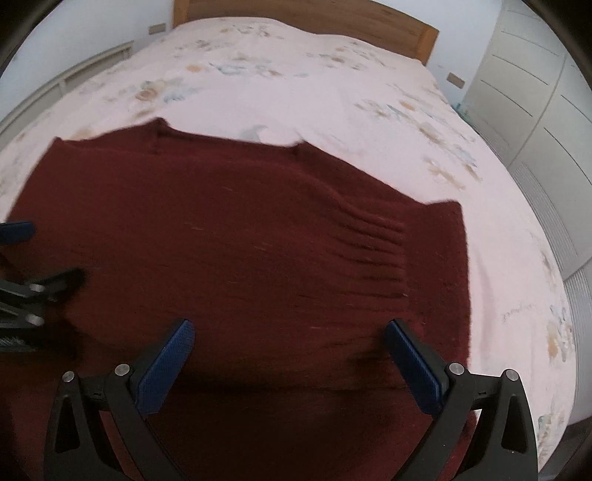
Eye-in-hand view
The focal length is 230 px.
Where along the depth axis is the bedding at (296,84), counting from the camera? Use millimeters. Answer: Roughly 362 mm.
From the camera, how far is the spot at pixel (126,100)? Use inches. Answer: Roughly 10.6 in.
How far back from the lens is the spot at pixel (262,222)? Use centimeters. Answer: Roughly 15.4 cm.
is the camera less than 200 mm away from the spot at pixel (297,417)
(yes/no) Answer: Yes.
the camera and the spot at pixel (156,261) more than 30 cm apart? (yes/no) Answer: No.
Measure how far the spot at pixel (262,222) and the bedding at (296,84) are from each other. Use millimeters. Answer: Roughly 372 mm.
